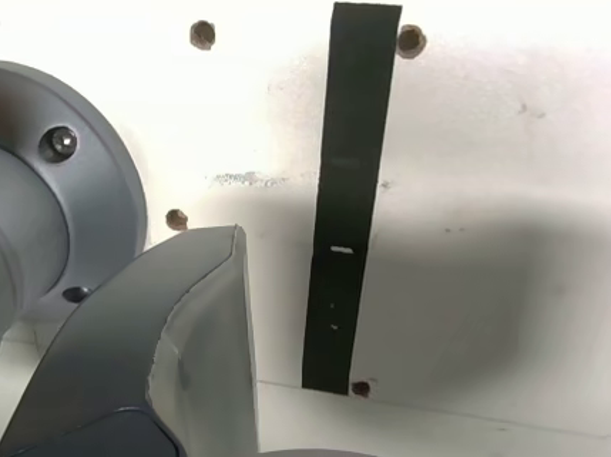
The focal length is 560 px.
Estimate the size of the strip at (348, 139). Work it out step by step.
True size: about 14.9 cm
Opposite edges: (316, 389), (367, 2)
Apparent size = sqrt((367 - 316)^2 + (389 - 2)^2) = 390 px
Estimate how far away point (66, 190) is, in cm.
19.2
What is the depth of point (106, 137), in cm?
19.4
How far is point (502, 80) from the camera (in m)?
0.165
